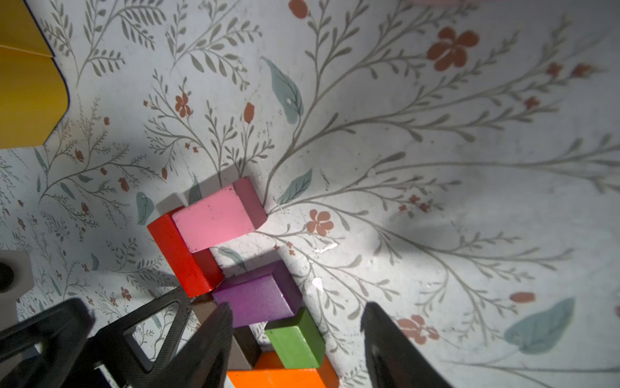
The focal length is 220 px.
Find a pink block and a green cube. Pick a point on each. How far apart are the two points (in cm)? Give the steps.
Pink block: at (227, 214), depth ≈ 12.8 cm
Green cube: at (294, 334), depth ≈ 13.7 cm
Gap across the image ≈ 8.1 cm
Depth gap = 13.7 - 12.8 = 0.9 cm
Straight-line distance = √(gap across the image² + depth gap²) = √(8.1² + 0.9²) = 8.1 cm
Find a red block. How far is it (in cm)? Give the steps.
Pixel: (197, 270)
Edge pixels: (163, 214), (209, 291)
Size in the image = √((209 - 163)² + (291 - 214)²) = 90 px
Real size ≈ 6.1 cm
Depth = focal length × real size / size in the image = 220 × 6.1 / 90 = 14.9 cm
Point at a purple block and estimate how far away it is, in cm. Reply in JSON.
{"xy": [261, 294], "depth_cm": 13.9}
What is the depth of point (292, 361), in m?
0.14
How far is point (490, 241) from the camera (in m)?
0.10
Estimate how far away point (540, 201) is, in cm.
8.6
